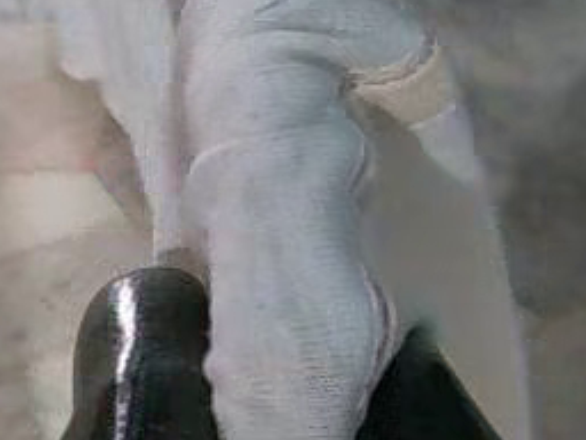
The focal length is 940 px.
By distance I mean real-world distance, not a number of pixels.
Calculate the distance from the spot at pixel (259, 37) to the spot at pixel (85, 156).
That's roughly 0.877 m.
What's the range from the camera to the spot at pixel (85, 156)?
It's 0.946 m away.
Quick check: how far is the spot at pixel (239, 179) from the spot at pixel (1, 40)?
My estimate is 1.044 m.
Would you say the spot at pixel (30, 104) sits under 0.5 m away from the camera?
no
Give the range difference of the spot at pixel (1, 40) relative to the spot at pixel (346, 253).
by 0.975 m
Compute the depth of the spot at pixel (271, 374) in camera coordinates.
Somewhere near 0.065 m.
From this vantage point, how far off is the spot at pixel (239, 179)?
0.078 m from the camera.
